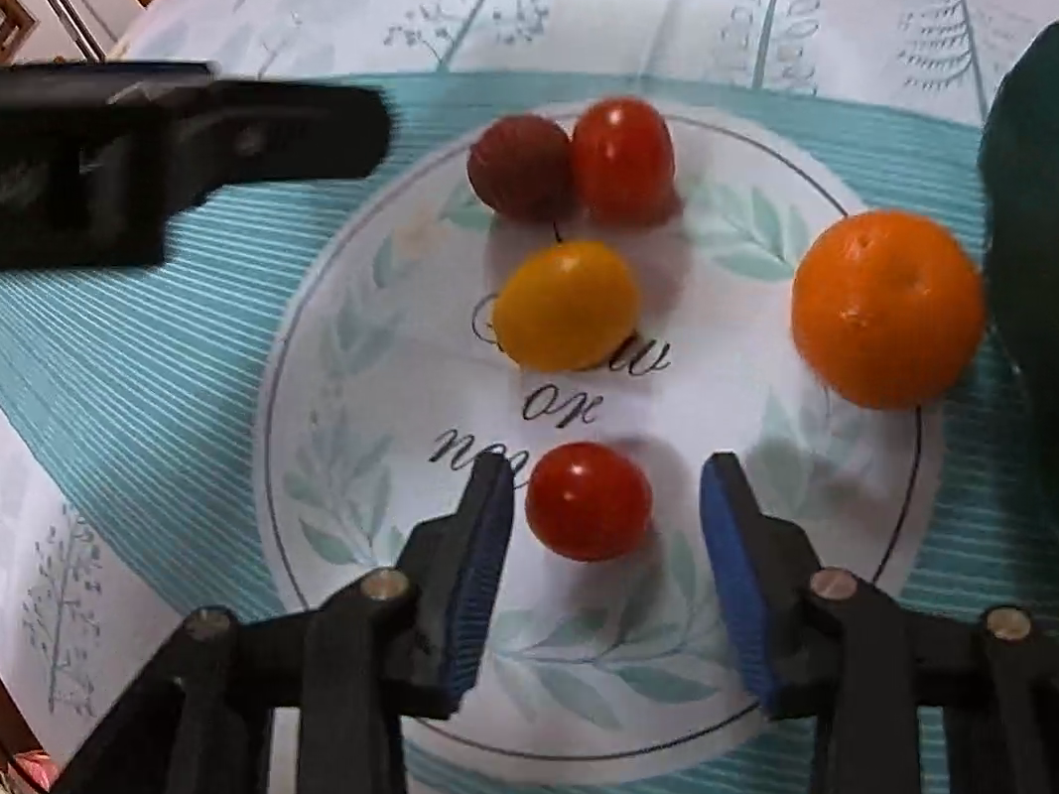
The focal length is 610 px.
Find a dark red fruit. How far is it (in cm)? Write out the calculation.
Pixel: (520, 167)
Edge pixels: (466, 169), (573, 169)
Size in pixels = 573 − 466 = 107 px
True size ≈ 3.0 cm
Distance = focal length × true size ÷ size in pixels = 610 × 3.0 ÷ 107 = 17.1 cm
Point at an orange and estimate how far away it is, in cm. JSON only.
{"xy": [885, 309], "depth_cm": 11.3}
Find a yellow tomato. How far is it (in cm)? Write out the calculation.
Pixel: (568, 304)
Edge pixels: (515, 361), (620, 256)
Size in pixels = √((620 − 515)² + (361 − 256)²) = 148 px
True size ≈ 3.5 cm
Distance = focal length × true size ÷ size in pixels = 610 × 3.5 ÷ 148 = 14.4 cm
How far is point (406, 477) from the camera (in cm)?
15.5
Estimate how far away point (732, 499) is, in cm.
10.2
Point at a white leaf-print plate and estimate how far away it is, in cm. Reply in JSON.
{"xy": [366, 441], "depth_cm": 16.2}
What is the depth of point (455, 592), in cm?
7.8
